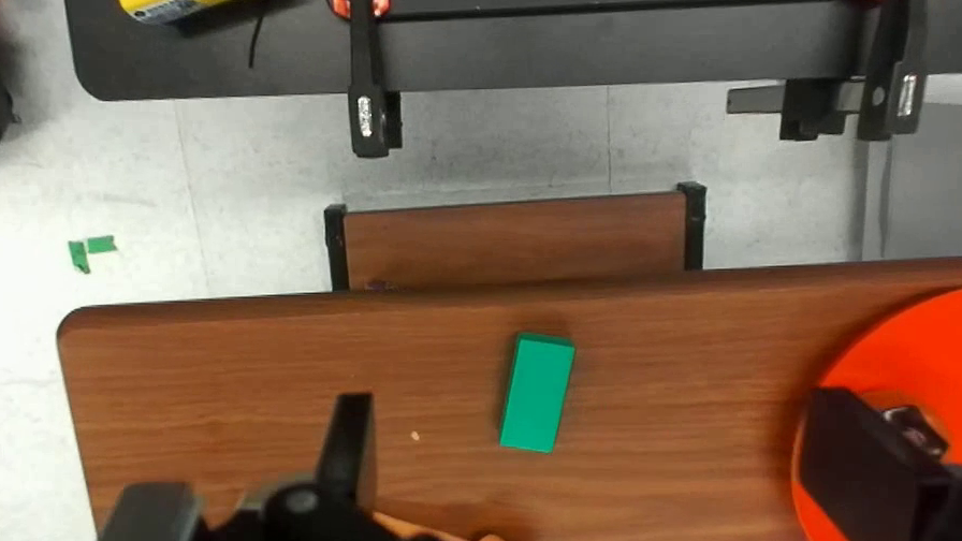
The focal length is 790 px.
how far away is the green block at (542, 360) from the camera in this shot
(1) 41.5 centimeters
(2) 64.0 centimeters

1

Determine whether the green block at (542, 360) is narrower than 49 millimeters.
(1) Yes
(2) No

1

